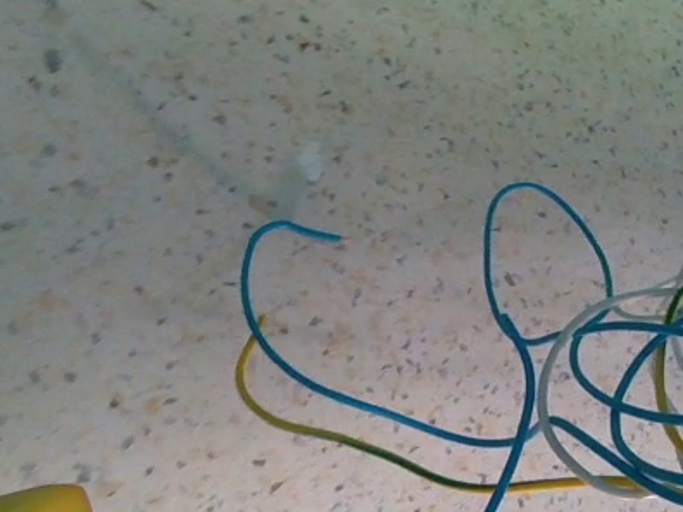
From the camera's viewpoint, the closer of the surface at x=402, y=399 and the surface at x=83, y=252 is the surface at x=83, y=252.
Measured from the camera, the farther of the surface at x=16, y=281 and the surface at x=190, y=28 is the surface at x=190, y=28.
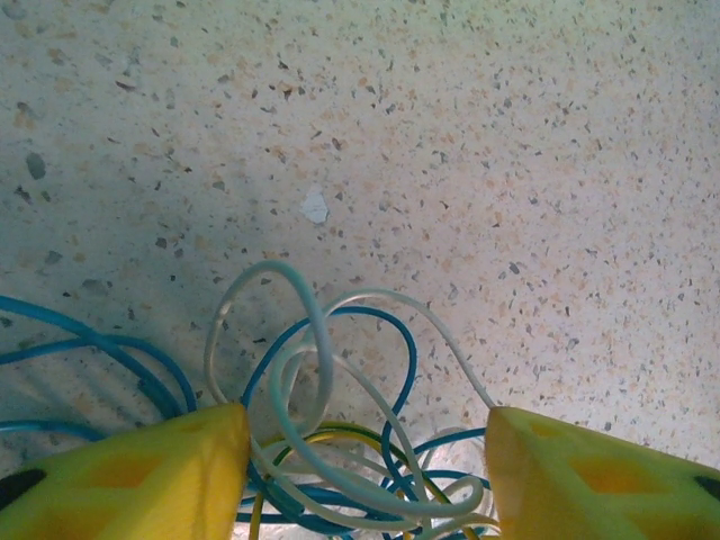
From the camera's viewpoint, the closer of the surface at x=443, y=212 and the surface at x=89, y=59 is the surface at x=89, y=59.
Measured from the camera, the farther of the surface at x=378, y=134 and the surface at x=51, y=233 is the surface at x=378, y=134.
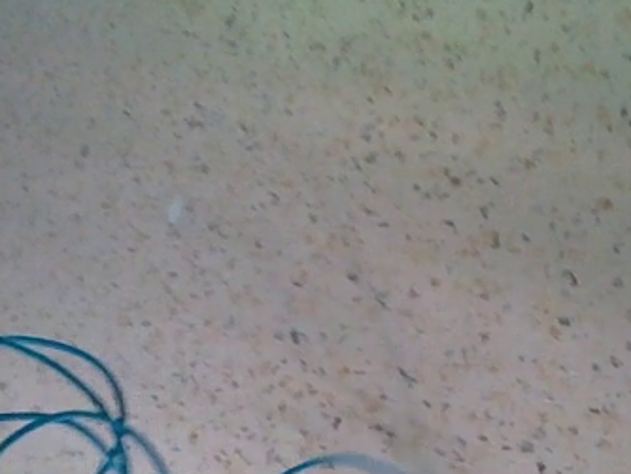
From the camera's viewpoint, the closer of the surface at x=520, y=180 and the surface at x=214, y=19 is the surface at x=520, y=180.
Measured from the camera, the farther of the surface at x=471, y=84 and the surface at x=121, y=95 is the surface at x=121, y=95.
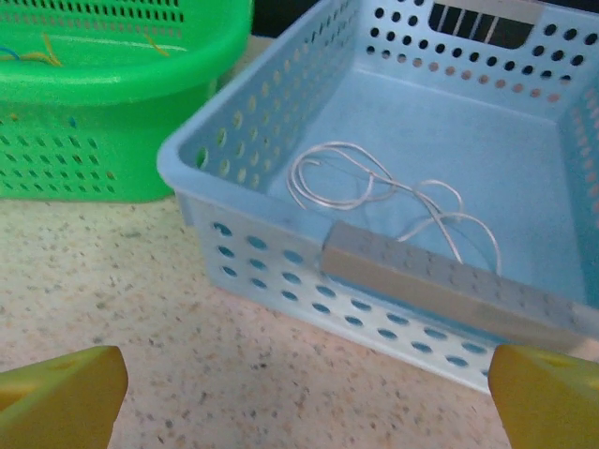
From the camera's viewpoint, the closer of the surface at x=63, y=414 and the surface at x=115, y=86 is the surface at x=63, y=414.
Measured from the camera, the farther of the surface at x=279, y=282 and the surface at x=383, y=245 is the surface at x=279, y=282.
